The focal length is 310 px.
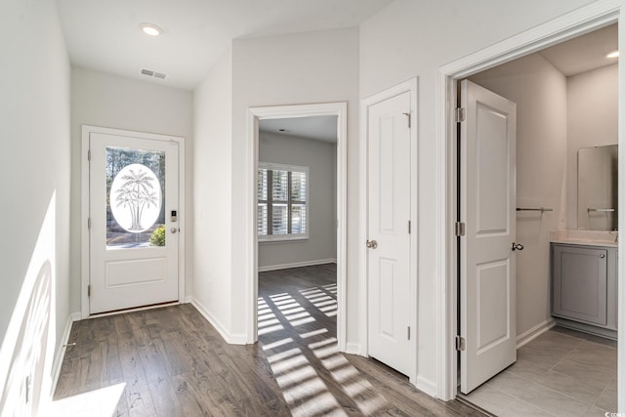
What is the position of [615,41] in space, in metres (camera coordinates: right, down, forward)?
(2.68, -1.48, 2.75)

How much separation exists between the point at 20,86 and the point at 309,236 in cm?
575

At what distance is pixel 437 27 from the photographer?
2041 millimetres

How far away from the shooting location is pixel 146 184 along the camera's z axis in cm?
388

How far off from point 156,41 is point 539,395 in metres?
4.23

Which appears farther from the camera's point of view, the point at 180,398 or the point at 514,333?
the point at 514,333

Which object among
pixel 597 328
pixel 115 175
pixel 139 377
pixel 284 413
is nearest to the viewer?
pixel 284 413

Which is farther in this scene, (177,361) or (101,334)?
(101,334)

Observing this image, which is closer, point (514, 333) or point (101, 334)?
point (514, 333)

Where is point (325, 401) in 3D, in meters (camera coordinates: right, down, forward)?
(0.09, 1.25, 2.01)

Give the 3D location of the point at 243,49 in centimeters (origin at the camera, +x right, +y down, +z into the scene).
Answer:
(-65, -150, 293)

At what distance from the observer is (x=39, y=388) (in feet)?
5.70

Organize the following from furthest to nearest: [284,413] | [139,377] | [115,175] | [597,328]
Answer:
[115,175] > [597,328] > [139,377] > [284,413]

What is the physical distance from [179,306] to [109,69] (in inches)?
116

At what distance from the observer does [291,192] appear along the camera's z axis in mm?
6660

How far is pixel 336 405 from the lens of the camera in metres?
1.96

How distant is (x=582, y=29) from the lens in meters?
1.44

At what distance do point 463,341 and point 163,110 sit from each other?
4126mm

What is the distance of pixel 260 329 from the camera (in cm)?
322

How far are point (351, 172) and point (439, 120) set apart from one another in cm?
88

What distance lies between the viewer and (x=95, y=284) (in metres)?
3.61

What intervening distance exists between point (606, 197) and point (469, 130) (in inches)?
98.0

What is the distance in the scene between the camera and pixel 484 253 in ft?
7.12
